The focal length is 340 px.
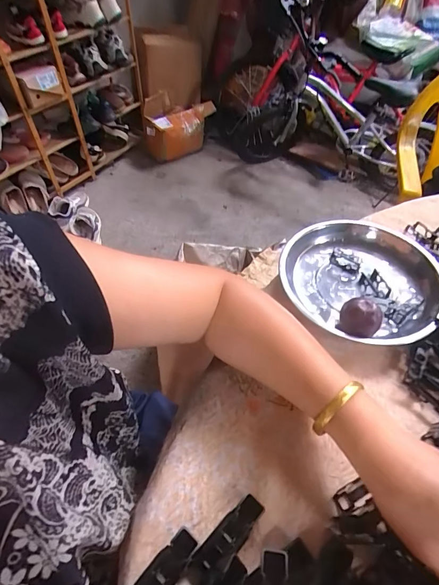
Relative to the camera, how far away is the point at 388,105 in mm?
1615

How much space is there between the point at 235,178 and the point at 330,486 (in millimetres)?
1790

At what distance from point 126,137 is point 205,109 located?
42.7cm

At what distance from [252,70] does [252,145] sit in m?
0.341

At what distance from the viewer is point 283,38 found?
4.836 feet

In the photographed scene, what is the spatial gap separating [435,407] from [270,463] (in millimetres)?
173

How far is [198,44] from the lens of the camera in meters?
1.461

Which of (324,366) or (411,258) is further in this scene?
(411,258)

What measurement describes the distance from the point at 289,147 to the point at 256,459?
2010 millimetres

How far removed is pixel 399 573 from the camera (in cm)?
25.4

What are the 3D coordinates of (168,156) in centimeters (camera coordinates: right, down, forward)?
(-26.8, -72.0, 181.9)

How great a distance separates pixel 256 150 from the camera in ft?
6.194

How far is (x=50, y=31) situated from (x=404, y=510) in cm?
147.5

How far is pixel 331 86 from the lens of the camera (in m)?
1.535

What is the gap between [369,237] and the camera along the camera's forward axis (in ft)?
1.488

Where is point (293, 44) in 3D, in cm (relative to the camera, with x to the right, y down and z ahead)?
(31.5, -106.4, 147.5)

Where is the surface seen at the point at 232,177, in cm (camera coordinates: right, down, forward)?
(7.2, -64.2, 191.3)

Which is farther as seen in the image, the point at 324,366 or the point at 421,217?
the point at 421,217

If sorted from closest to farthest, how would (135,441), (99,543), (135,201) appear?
(99,543) < (135,441) < (135,201)

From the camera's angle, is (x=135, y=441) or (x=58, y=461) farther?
(x=135, y=441)

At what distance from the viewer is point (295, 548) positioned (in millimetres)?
262

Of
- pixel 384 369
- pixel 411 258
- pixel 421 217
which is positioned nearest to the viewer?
pixel 384 369

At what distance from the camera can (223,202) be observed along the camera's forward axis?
5.517 ft
